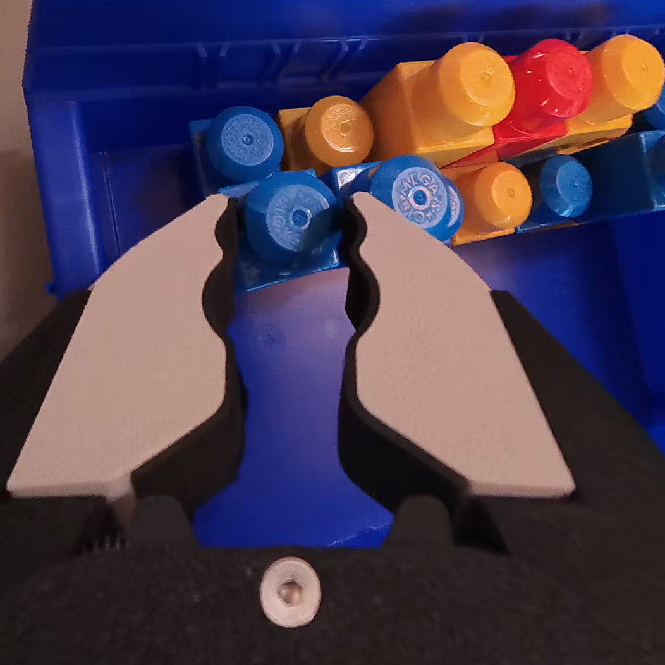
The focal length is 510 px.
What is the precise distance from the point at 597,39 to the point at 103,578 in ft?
0.771

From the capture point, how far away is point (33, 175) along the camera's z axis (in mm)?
187

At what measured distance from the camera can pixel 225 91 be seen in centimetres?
16.3

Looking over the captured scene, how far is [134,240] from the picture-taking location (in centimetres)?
20.2

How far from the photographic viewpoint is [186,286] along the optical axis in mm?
93

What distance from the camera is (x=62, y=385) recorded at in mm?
75

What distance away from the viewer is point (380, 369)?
82 millimetres

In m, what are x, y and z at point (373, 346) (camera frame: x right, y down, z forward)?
(0.006, 0.001, 0.085)

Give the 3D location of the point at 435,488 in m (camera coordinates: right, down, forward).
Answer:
(0.012, 0.018, 0.071)

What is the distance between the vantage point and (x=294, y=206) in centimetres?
12.7

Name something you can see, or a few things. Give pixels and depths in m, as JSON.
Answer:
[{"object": "blue bin", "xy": [341, 2], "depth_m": 0.128}, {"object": "blue mega block", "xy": [291, 222], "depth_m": 0.127}]

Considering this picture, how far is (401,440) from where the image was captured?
7.3 centimetres
